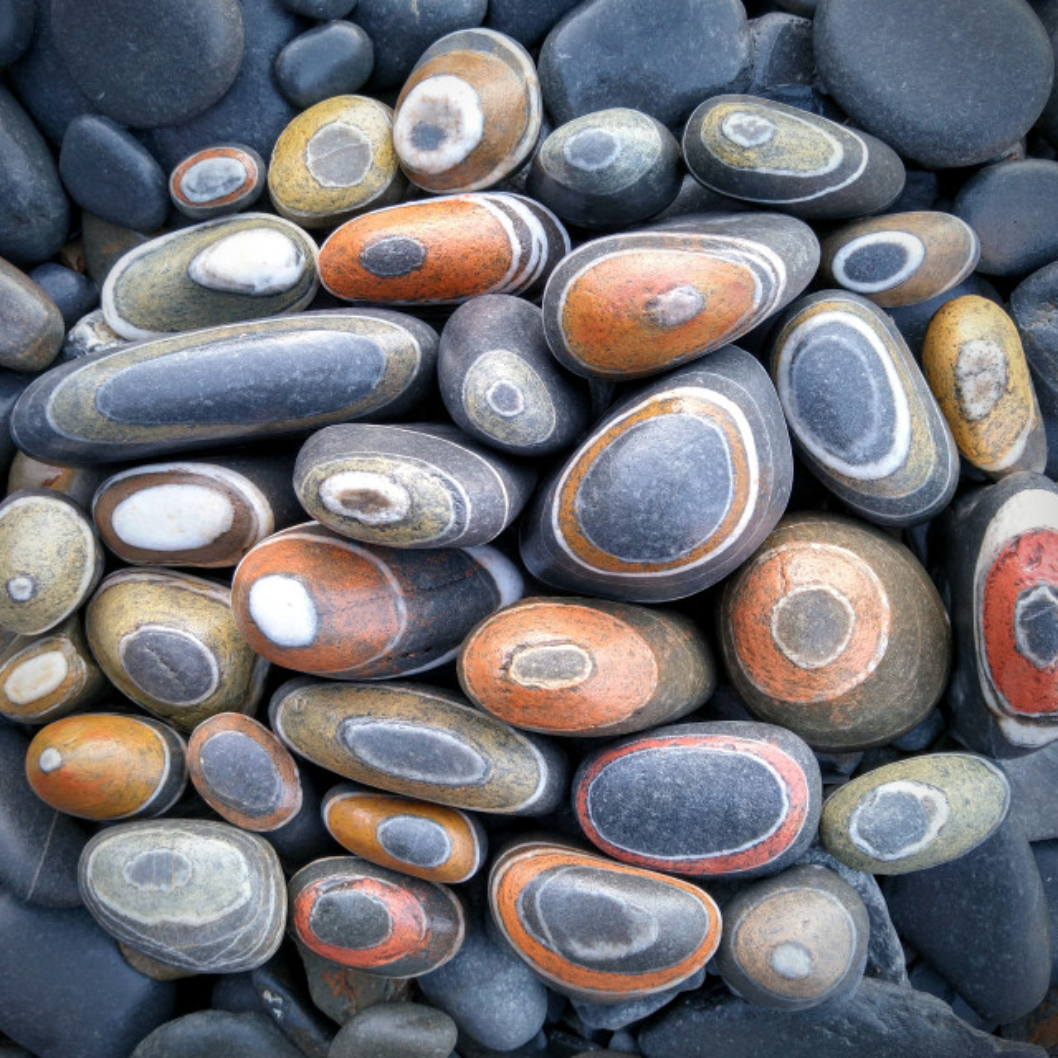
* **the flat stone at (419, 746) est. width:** 0.031 metres
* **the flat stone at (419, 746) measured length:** 0.087 metres
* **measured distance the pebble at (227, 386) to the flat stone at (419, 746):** 0.116 metres
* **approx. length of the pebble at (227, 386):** 0.123 metres
